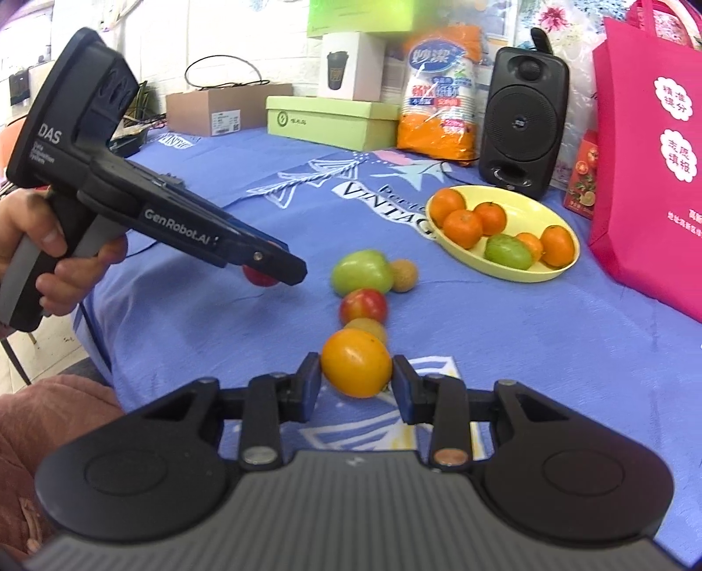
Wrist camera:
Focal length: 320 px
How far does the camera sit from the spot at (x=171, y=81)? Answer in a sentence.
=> The spot at (x=171, y=81) has a depth from the camera of 110.9 centimeters.
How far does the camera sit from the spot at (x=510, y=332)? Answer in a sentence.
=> The spot at (x=510, y=332) has a depth from the camera of 22.1 centimeters.
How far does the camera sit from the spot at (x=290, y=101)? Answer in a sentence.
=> The spot at (x=290, y=101) has a depth from the camera of 59.1 centimeters.
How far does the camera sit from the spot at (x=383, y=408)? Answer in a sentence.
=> The spot at (x=383, y=408) has a depth from the camera of 16.1 centimeters.
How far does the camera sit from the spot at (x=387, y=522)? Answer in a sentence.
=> The spot at (x=387, y=522) has a depth from the camera of 4.0 centimeters.
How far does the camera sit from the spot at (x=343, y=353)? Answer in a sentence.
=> The spot at (x=343, y=353) has a depth from the camera of 12.3 centimeters.
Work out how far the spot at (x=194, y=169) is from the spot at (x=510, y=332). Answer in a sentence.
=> Taking depth into account, the spot at (x=194, y=169) and the spot at (x=510, y=332) are 51.1 centimeters apart.
